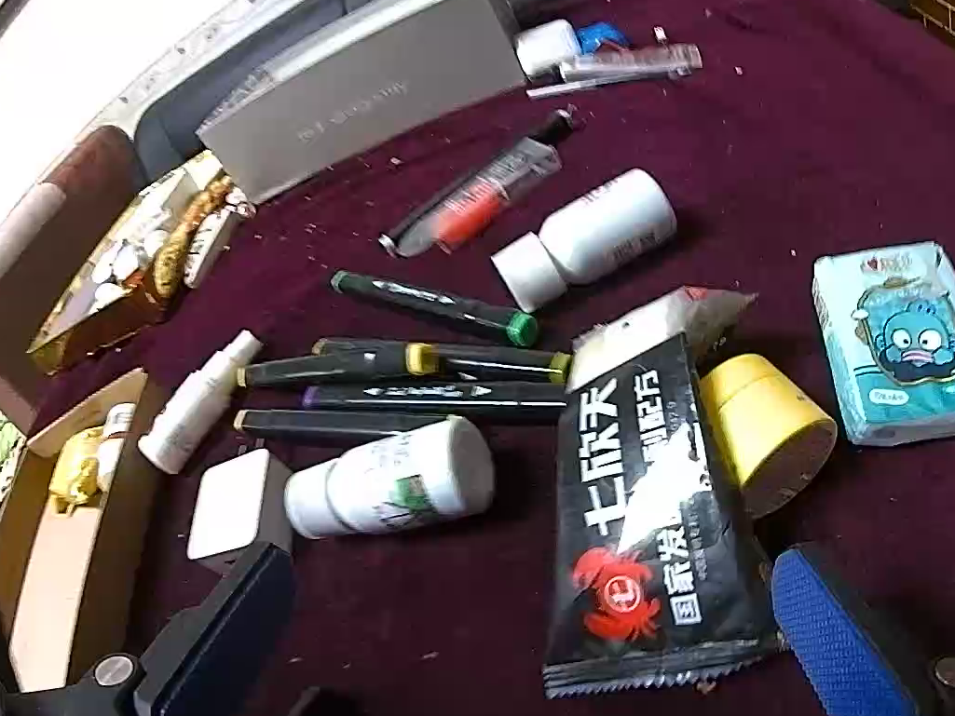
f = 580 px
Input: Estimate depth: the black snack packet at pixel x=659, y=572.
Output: 13.9 cm
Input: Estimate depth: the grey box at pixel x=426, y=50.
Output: 38.8 cm
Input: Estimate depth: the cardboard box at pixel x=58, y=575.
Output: 28.4 cm
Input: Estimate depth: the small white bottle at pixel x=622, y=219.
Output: 23.4 cm
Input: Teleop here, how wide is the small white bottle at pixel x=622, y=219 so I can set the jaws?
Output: 3.4 cm
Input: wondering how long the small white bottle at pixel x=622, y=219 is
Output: 7.9 cm
